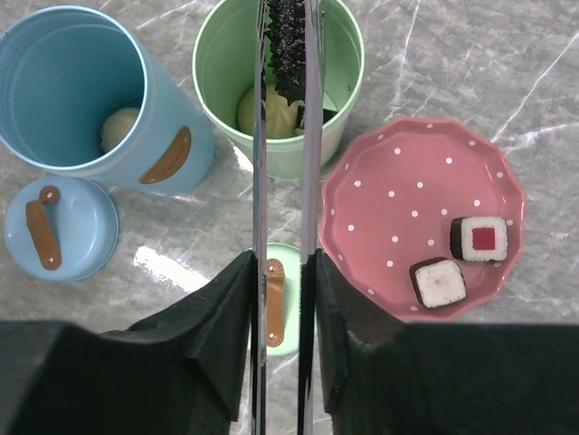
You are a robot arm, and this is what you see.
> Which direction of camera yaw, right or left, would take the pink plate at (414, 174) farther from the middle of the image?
Left
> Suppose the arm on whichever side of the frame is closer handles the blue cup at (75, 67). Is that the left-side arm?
Yes
